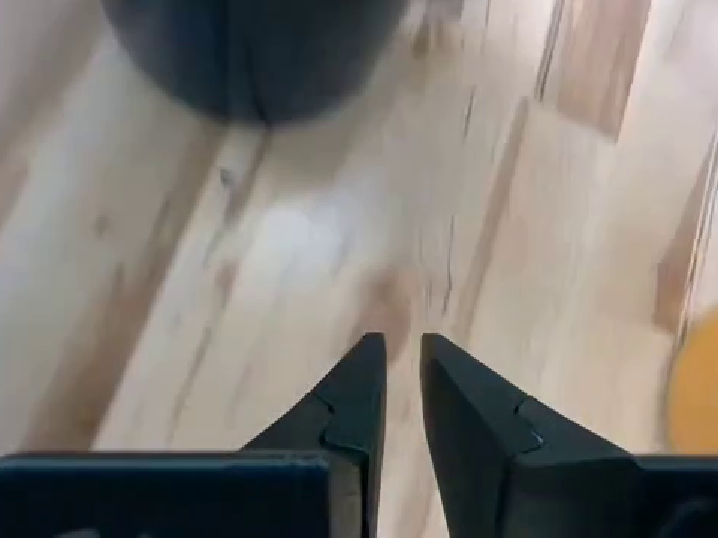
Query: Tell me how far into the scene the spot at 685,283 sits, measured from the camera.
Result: Approx. 18.5 cm.
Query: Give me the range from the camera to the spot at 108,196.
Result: Approx. 14.0 cm.
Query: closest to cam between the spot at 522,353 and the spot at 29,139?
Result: The spot at 29,139.
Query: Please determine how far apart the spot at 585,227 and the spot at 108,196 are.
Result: Approx. 16.0 cm.
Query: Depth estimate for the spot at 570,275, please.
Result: Approx. 17.3 cm.
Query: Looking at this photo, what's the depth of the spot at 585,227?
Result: Approx. 17.7 cm.
